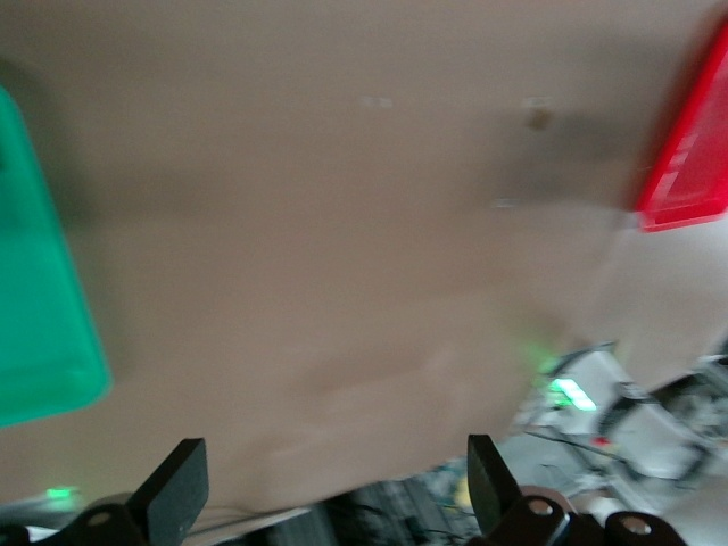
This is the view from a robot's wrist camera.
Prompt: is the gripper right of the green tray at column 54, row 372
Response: yep

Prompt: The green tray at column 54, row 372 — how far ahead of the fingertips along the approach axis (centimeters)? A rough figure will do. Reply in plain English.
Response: For the fingertips to be even with the green tray at column 54, row 372, the arm must advance 28 cm.

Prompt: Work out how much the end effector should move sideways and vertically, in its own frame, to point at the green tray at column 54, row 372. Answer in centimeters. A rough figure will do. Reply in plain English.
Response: The sideways and vertical offset from the gripper's axis to the green tray at column 54, row 372 is 31 cm left and 6 cm down.

